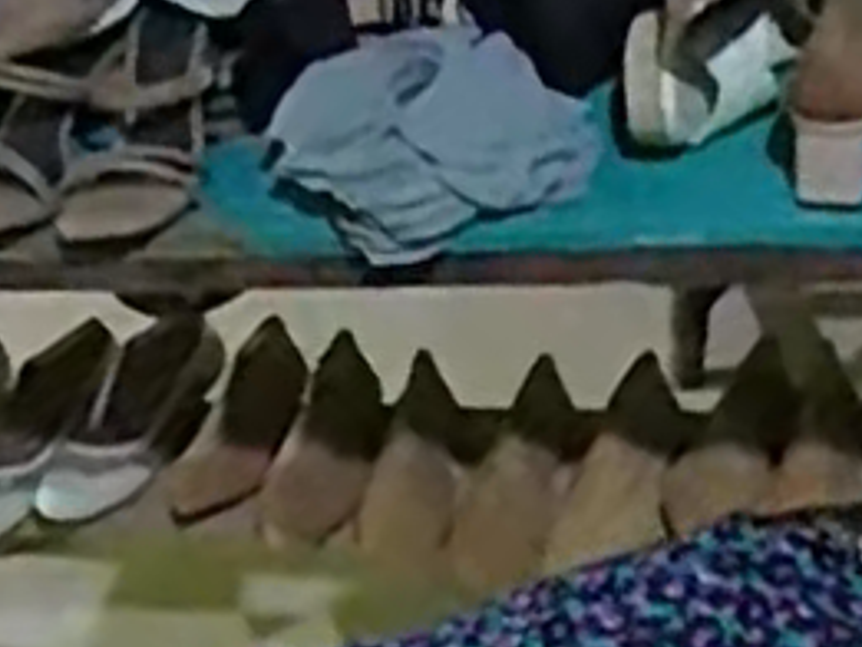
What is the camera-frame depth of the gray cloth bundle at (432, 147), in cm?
122.9
